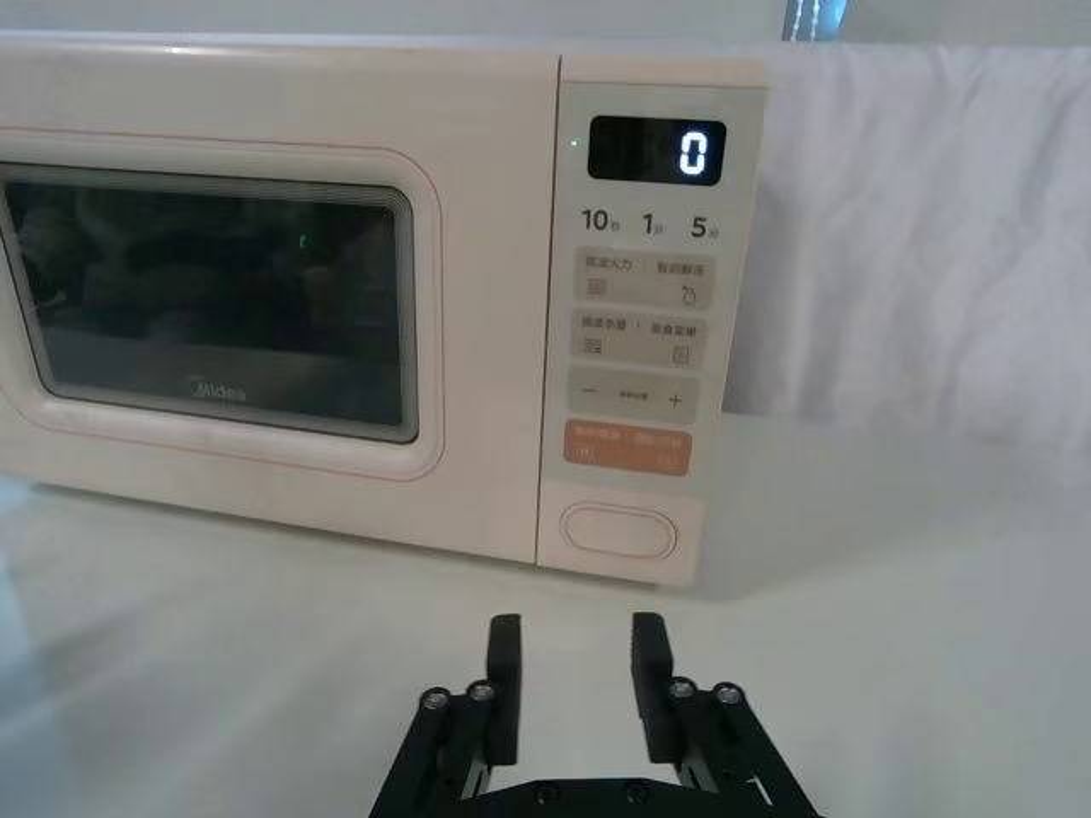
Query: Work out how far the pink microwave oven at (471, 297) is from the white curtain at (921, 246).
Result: 47.2 centimeters.
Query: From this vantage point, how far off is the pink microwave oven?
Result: 30.3 centimeters.
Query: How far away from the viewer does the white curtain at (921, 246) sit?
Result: 58.7 centimeters.
